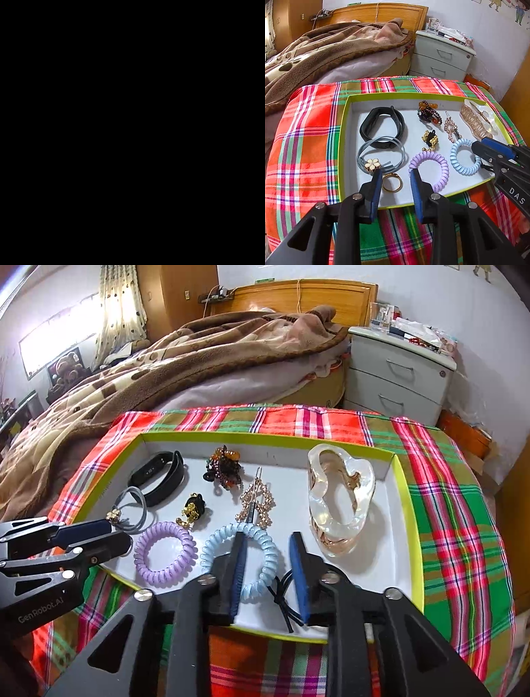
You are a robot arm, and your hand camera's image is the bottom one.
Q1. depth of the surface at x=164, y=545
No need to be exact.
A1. 15cm

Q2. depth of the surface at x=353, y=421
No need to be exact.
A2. 24cm

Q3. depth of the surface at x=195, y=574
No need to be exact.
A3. 13cm

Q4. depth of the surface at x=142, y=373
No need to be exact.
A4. 60cm

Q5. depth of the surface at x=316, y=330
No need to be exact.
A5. 60cm

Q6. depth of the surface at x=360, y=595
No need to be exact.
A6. 7cm

